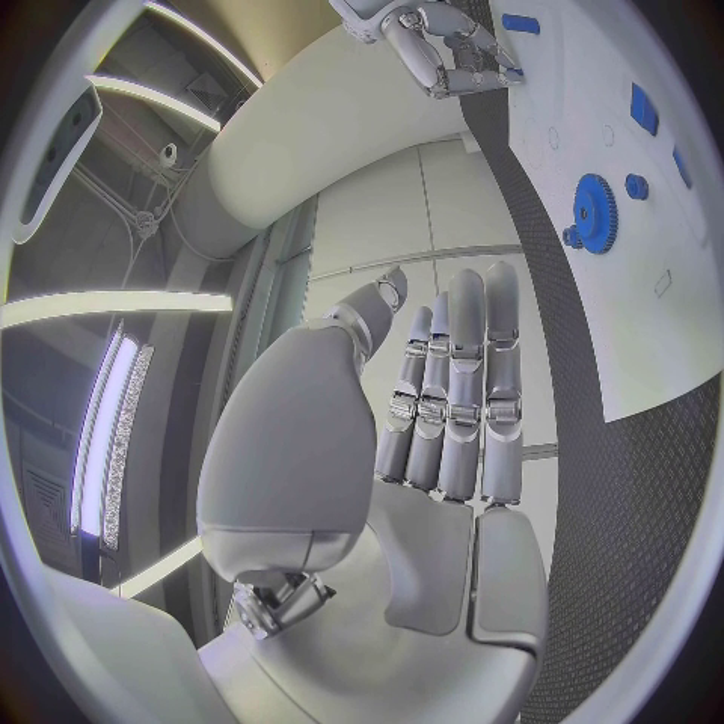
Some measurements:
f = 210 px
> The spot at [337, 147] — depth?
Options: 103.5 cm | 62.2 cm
103.5 cm
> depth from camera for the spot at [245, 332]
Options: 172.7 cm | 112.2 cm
172.7 cm
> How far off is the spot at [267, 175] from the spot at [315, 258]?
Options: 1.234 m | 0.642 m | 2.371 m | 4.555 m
0.642 m
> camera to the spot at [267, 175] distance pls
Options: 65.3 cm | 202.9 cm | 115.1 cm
115.1 cm
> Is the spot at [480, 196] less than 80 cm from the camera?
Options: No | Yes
No
